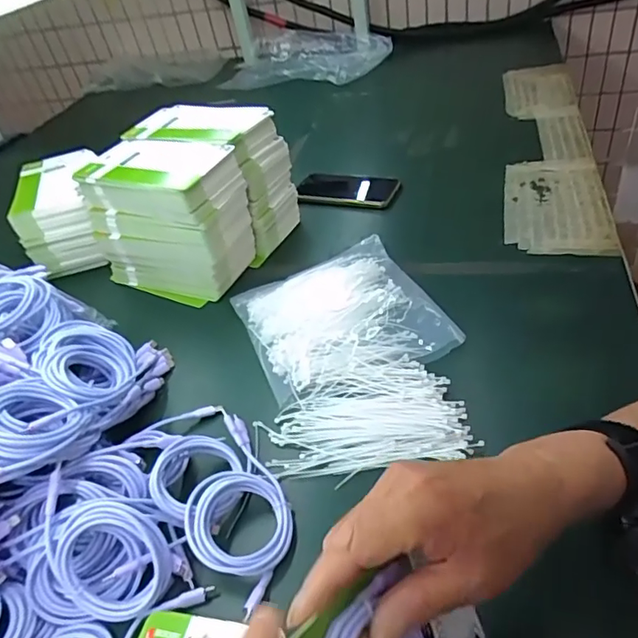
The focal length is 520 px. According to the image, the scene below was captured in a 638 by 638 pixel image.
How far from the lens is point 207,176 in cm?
60.4

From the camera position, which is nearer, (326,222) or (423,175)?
(326,222)

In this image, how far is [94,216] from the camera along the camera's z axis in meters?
0.685

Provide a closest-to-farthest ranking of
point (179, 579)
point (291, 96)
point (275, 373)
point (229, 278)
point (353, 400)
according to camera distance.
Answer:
point (179, 579) < point (353, 400) < point (275, 373) < point (229, 278) < point (291, 96)

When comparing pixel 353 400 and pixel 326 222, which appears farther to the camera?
pixel 326 222

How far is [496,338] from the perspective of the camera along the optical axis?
0.529m

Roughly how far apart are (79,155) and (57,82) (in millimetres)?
1121

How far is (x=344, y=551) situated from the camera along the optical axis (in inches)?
9.92

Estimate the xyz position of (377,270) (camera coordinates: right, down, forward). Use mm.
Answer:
(71, -58, 623)

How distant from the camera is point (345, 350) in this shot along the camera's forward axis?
1.783 feet

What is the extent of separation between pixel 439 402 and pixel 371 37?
1.063 meters

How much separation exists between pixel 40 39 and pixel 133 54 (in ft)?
0.902

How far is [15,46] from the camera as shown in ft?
5.374

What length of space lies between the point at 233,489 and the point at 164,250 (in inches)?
13.37

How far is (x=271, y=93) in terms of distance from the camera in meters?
1.232

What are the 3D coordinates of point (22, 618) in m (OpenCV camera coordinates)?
(-0.213, 0.216, 0.387)

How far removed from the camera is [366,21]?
1268mm

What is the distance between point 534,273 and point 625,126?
1014mm

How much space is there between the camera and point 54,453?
0.422 meters

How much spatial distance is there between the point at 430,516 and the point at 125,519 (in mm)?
251

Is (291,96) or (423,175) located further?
(291,96)

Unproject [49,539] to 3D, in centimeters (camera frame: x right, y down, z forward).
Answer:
(-19.7, 16.2, 39.3)

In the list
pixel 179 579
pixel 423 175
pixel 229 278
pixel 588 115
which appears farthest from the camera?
pixel 588 115
